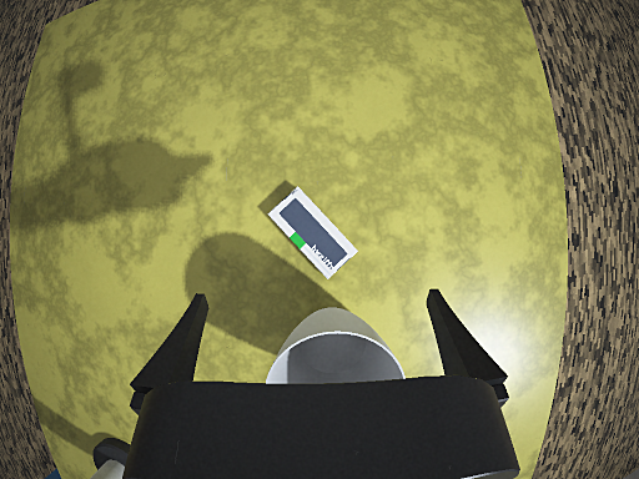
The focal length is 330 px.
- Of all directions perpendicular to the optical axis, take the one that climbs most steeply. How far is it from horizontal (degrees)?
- about 1 degree
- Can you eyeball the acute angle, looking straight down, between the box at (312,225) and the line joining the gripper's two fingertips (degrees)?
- about 48 degrees
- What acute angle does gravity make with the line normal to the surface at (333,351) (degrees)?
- about 0 degrees
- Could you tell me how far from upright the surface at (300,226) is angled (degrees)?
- about 90 degrees
